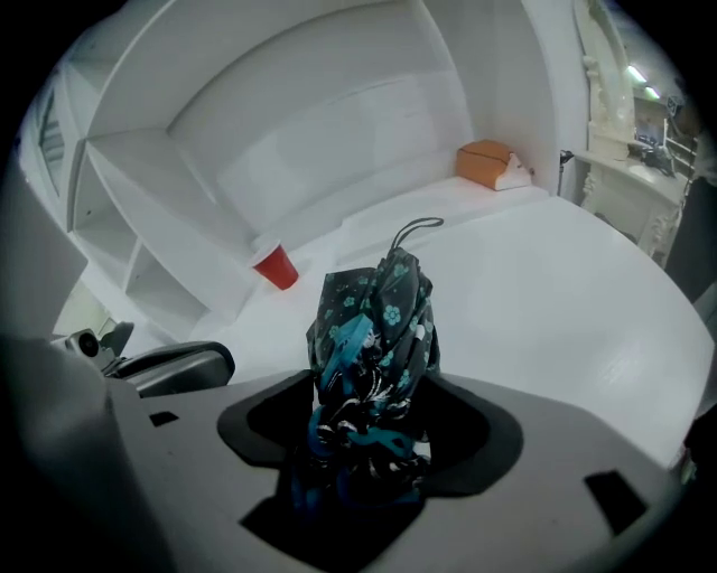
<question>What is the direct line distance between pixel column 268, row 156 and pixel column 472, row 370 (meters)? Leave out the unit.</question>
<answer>0.545</answer>
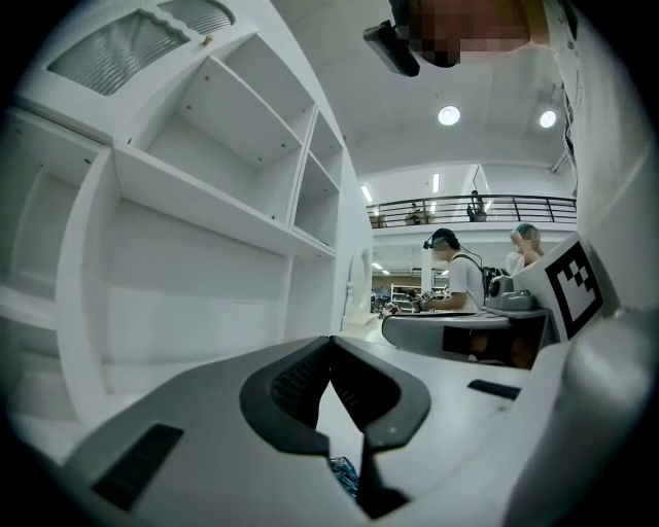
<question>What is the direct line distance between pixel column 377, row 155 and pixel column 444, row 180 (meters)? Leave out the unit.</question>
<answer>2.313</answer>
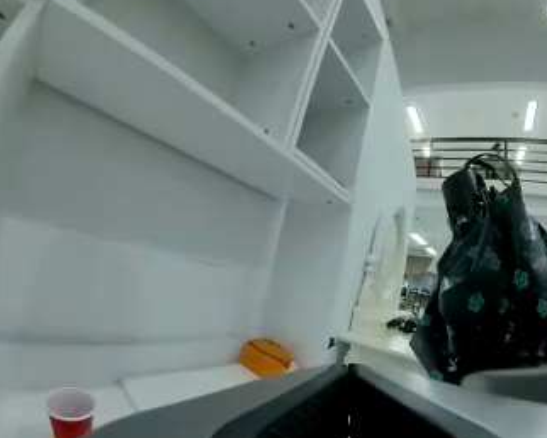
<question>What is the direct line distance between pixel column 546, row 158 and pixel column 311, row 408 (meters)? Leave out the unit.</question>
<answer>5.461</answer>
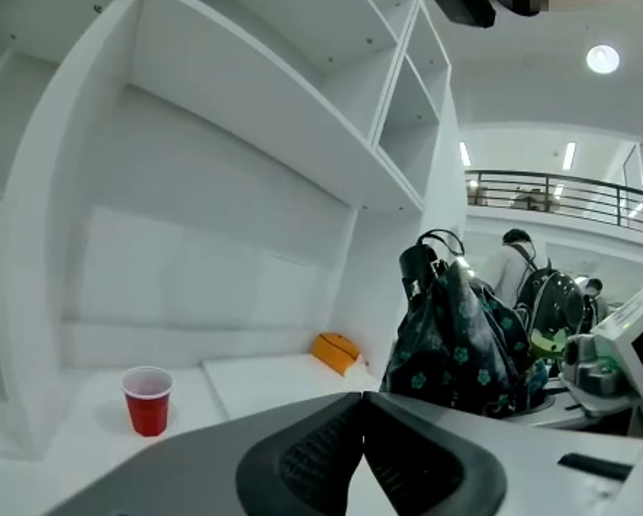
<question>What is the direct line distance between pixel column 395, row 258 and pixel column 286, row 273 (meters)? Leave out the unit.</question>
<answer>0.322</answer>
